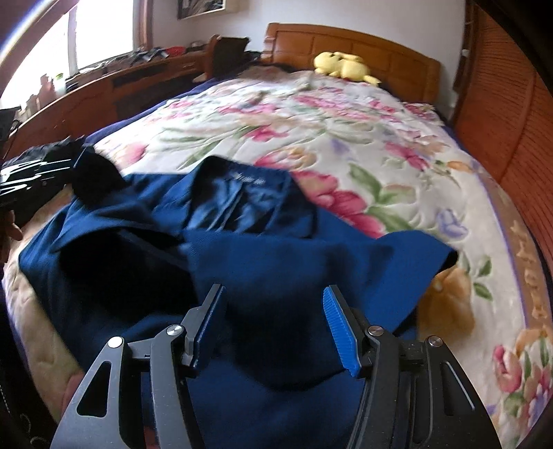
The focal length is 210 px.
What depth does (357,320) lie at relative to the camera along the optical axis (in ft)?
0.273

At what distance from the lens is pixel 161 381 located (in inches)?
1.88

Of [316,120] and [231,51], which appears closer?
[316,120]

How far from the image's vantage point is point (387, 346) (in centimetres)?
6.4

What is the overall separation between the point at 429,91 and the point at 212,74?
5.123 ft

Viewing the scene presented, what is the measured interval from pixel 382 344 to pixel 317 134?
543 millimetres

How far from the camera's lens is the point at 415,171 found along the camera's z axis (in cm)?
44.2

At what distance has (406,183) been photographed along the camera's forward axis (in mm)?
400

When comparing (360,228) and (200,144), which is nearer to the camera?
(360,228)

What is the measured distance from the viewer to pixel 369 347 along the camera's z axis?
0.231ft

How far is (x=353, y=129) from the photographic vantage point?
56.9 centimetres

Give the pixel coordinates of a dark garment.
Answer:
(49, 151)

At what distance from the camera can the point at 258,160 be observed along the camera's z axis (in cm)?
41.5

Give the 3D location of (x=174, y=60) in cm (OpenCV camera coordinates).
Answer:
(-74.1, -126.8, 109.6)

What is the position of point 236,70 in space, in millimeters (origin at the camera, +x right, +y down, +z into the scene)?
(-284, -1185, 1243)

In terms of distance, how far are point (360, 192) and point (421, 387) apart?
36.2 cm

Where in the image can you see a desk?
(114, 79)

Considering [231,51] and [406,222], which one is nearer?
[406,222]

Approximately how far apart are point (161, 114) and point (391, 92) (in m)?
1.493
